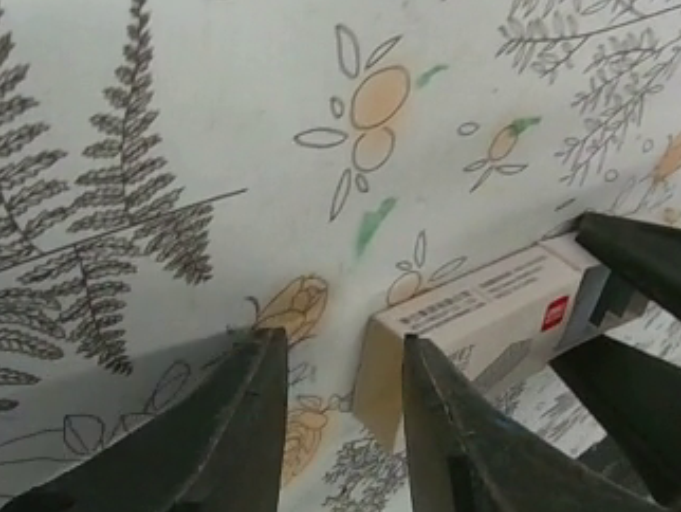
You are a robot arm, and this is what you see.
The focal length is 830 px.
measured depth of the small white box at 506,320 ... 7.1 inches
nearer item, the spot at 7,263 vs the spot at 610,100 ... The spot at 7,263
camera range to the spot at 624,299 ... 9.1 inches
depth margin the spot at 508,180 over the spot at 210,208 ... 2.2 inches
